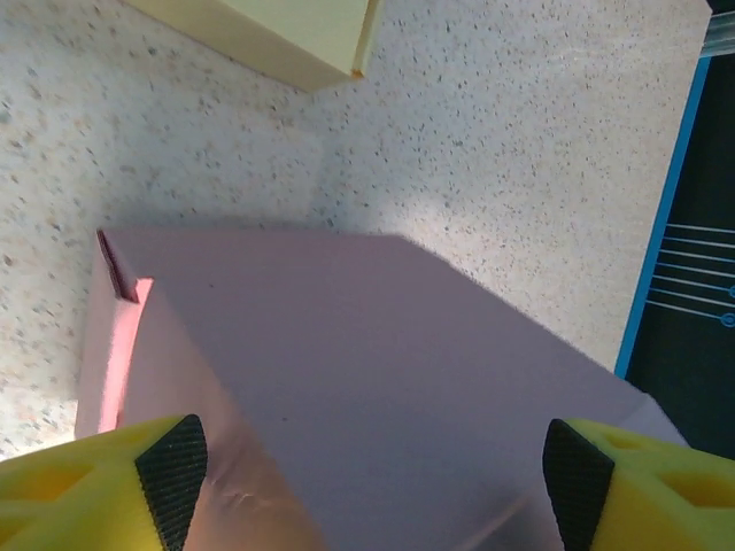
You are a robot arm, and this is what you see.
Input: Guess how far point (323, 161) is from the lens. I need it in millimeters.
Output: ~254 millimeters
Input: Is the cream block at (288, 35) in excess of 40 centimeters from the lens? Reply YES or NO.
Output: NO
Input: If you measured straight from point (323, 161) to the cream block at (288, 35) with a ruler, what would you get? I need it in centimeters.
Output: ~7.9 centimeters
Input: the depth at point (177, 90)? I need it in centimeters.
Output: ~20.0 centimeters
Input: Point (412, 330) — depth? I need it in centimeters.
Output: ~16.9 centimeters
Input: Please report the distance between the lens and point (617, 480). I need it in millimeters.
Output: ~67 millimeters
